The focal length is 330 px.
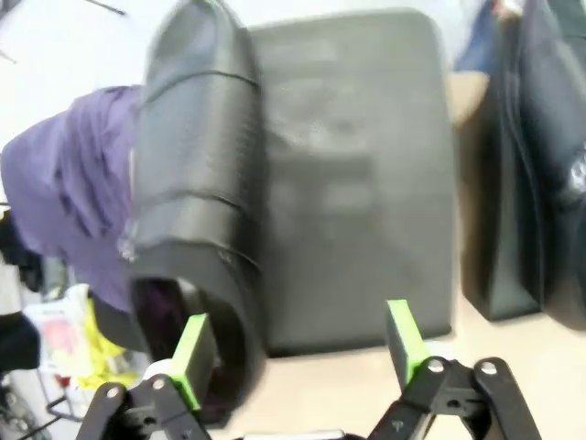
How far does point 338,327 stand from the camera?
9.62 inches

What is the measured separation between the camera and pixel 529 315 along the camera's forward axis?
23.0 cm

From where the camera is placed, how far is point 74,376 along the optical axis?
3.865ft

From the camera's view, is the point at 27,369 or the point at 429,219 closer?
the point at 429,219

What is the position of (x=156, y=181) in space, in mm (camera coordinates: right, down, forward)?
(-76, -24, 172)

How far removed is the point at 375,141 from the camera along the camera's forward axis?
0.21 meters

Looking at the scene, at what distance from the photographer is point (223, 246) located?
15.9cm

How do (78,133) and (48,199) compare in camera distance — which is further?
(48,199)

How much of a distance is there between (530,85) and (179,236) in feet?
0.77

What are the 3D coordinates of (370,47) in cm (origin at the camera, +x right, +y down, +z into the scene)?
(5.0, -11.7, 19.3)

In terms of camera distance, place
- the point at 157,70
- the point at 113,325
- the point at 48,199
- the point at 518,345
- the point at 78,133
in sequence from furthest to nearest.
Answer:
the point at 113,325 → the point at 48,199 → the point at 78,133 → the point at 518,345 → the point at 157,70

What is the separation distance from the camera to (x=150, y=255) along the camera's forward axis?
0.15 m

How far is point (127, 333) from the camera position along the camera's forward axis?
34.12 inches

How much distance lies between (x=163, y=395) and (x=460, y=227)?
292 millimetres

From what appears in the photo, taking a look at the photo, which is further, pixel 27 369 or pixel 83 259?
pixel 27 369

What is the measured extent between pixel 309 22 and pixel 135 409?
0.23m

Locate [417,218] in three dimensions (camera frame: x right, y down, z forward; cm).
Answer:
(8.5, -0.5, 21.8)

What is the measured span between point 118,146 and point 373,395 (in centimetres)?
51.4

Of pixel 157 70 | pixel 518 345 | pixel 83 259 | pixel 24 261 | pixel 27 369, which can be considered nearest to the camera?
pixel 157 70

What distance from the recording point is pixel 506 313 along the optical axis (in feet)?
0.76

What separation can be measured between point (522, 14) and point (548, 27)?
0.03m

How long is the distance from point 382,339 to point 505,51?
237mm

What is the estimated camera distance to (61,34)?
51.44 inches
